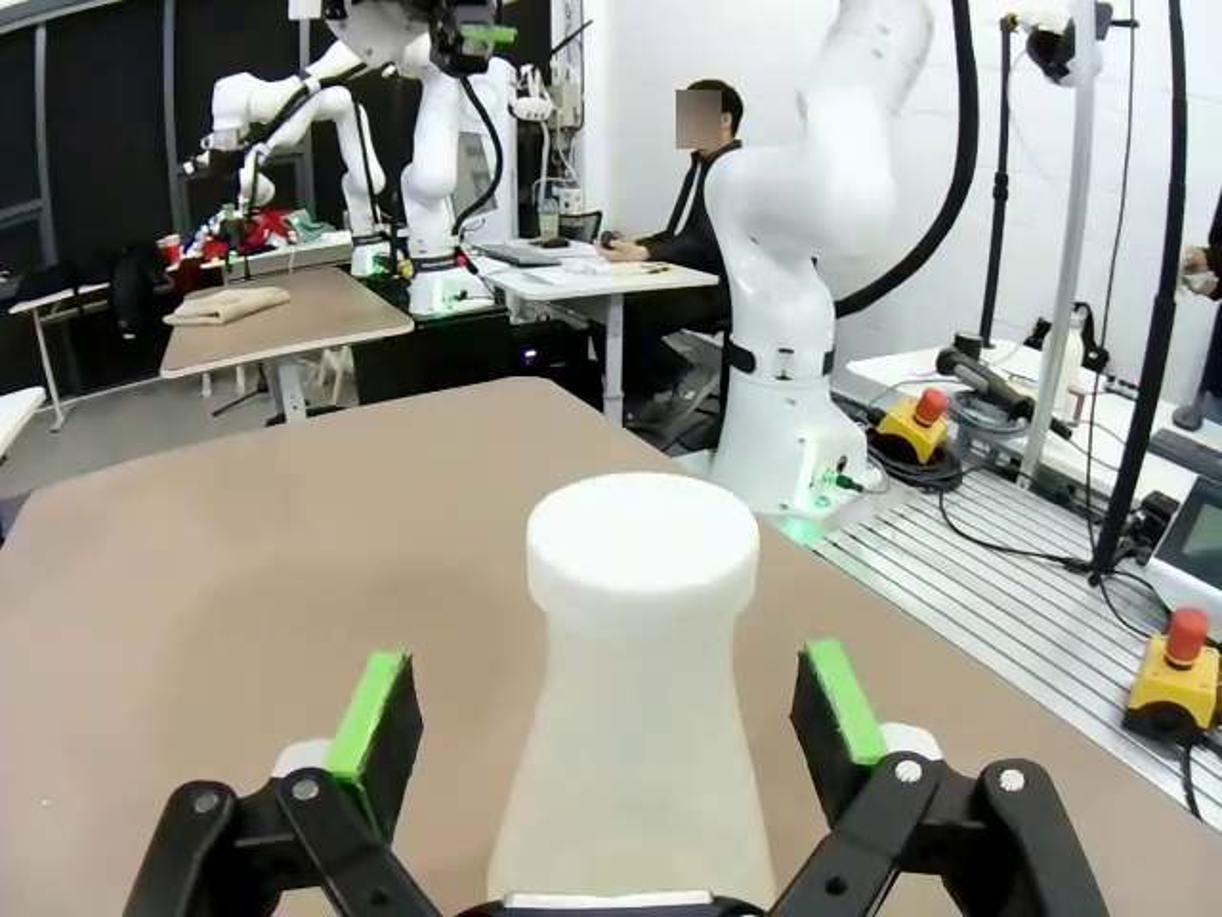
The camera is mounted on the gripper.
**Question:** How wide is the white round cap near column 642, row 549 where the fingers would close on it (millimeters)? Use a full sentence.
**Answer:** Side to side, the width of the white round cap near column 642, row 549 is about 50 millimeters.

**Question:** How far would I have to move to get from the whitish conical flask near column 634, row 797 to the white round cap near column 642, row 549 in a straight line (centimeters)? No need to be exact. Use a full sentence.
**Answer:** The Euclidean distance from the whitish conical flask near column 634, row 797 to the white round cap near column 642, row 549 measures 6 centimeters.

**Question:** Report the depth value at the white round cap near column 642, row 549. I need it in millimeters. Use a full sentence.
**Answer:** Relative to the camera, the white round cap near column 642, row 549 sits at a depth of 143 millimeters.

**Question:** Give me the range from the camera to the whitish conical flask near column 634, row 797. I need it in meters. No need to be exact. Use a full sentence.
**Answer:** The range from the camera to the whitish conical flask near column 634, row 797 is 0.16 meters.

